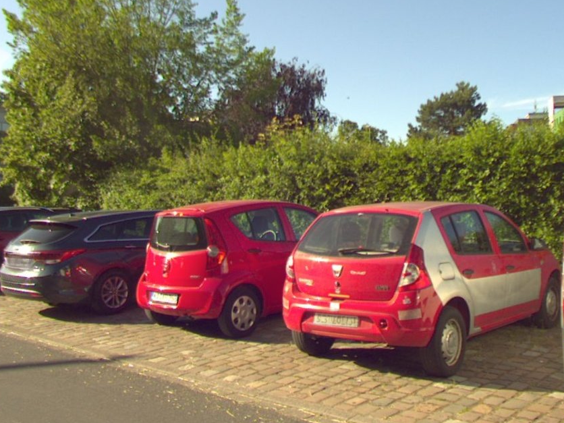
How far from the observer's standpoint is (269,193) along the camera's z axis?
1524 cm

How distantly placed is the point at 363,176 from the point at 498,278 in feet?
24.0

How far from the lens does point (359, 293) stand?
5.86m

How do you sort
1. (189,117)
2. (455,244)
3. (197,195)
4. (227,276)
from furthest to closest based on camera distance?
1. (189,117)
2. (197,195)
3. (227,276)
4. (455,244)

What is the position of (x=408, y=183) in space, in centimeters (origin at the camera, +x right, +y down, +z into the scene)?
(244, -52, 1294)

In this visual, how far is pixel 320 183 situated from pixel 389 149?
173 cm

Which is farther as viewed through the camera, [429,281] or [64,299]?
[64,299]

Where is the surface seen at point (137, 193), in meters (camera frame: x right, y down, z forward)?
(-4.06, -0.47, 19.00)

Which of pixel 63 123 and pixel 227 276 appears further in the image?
pixel 63 123

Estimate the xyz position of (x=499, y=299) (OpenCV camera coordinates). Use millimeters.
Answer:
(2143, 839, 6617)

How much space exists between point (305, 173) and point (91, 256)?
20.2 ft

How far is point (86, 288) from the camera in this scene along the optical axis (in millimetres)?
9333

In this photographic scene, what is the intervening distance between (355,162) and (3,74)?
16971 millimetres

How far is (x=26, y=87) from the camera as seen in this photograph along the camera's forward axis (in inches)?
890

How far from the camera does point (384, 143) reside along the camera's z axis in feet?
43.2

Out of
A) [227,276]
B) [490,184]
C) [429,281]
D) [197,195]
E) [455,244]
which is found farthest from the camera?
[197,195]

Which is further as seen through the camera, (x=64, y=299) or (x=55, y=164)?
(x=55, y=164)

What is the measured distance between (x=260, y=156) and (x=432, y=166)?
16.0 feet

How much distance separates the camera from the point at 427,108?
64.5 metres

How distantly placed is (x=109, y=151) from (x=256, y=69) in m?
6.01

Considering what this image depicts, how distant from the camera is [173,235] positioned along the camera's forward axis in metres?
8.65

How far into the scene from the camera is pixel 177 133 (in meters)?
20.9

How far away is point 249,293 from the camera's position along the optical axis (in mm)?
8181
